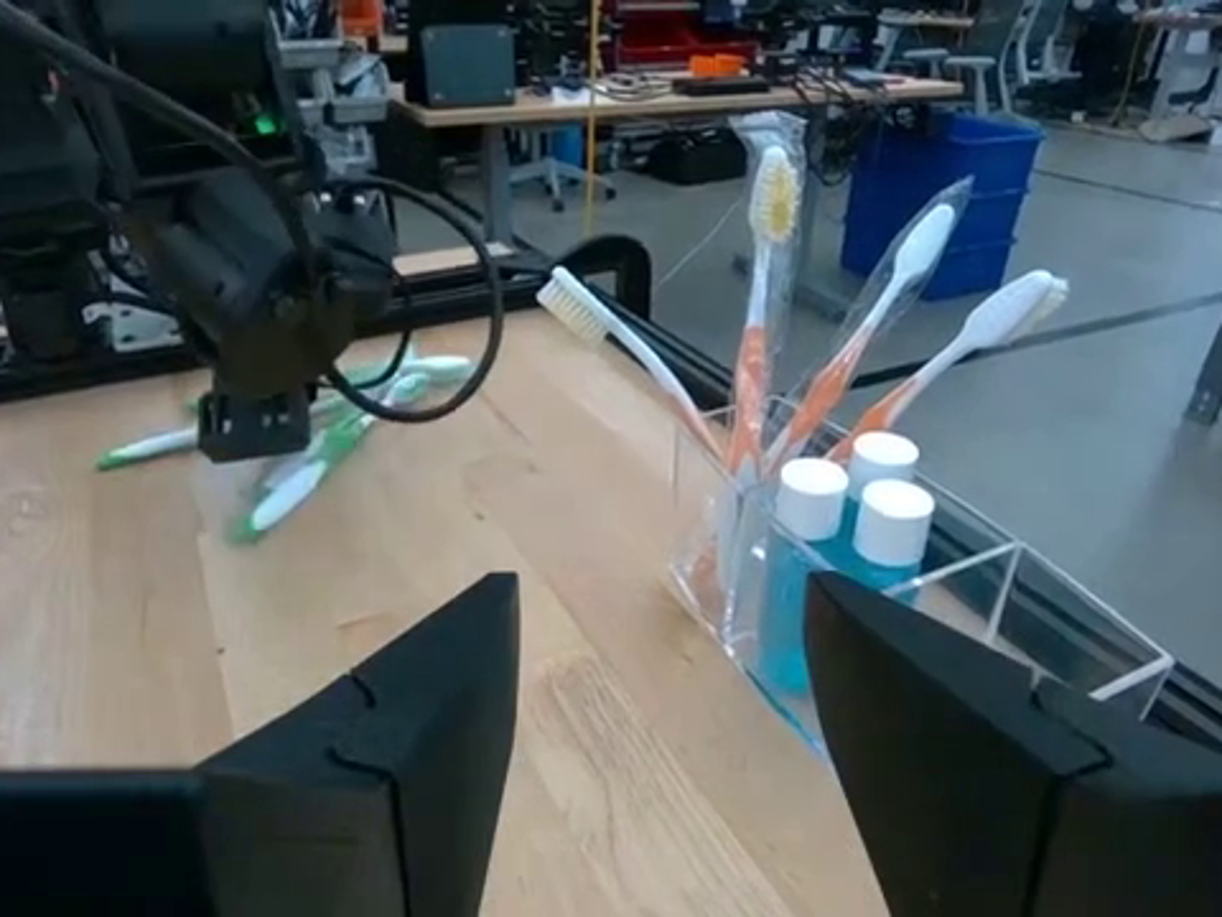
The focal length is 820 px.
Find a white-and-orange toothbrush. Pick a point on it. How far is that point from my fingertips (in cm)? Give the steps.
Where the fingertips would meet: at (660, 599), depth ~ 10.9 cm
White-and-orange toothbrush: at (920, 250), depth ~ 31.8 cm
Forward = object depth - fingertip depth = 31.8 - 10.9 = 20.9 cm
Right of the fingertips ~ 12.2 cm
Down from the fingertips ~ -10.1 cm
Straight-line distance = sqrt(forward**2 + right**2 + down**2) = sqrt(20.9**2 + 12.2**2 + (-10.1)**2) = 26.2 cm
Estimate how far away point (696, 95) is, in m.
2.377
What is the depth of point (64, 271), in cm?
52.0
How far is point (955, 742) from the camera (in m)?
0.070
